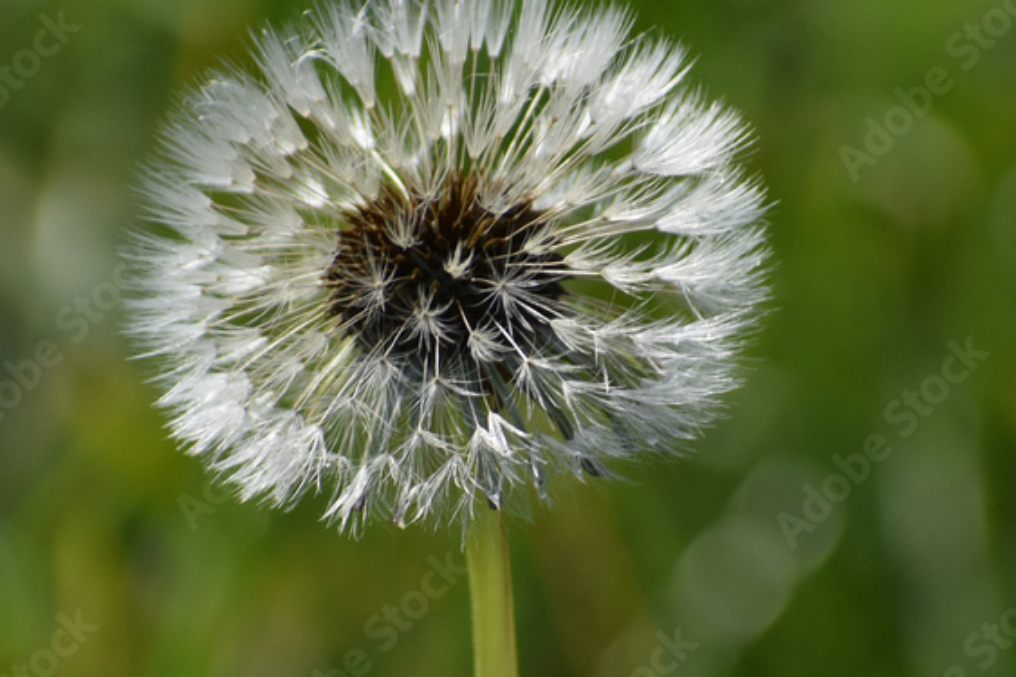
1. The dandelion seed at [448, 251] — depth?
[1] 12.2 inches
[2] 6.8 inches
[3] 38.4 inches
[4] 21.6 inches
2
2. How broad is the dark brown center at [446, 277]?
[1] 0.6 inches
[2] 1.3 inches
1
